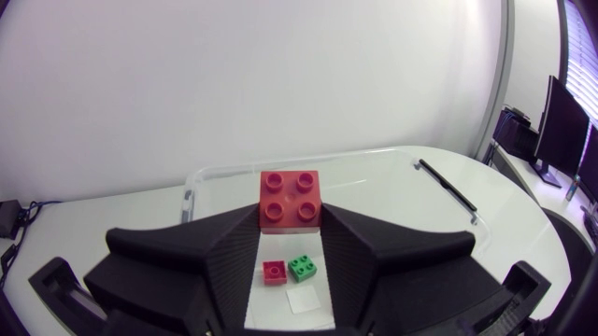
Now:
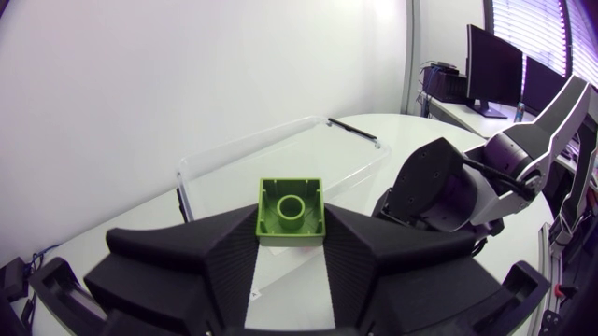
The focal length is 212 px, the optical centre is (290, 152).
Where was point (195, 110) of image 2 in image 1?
[245, 97]
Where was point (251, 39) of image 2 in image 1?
[332, 27]
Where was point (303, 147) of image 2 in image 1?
[372, 186]
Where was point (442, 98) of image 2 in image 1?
[509, 149]
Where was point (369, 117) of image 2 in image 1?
[434, 151]
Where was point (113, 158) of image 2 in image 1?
[134, 129]
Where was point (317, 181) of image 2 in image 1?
moved
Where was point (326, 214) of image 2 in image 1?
on the gripper
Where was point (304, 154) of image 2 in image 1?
[370, 194]
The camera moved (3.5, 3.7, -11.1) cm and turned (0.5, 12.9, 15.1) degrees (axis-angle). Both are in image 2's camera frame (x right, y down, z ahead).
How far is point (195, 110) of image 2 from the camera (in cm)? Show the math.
Match in image 1: (245, 97)
Lens distortion: too large to triangulate
Estimated depth ~ 50.1 cm
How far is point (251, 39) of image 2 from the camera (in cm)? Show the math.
Match in image 1: (332, 27)
Lens distortion: too large to triangulate
Estimated depth ~ 53.0 cm
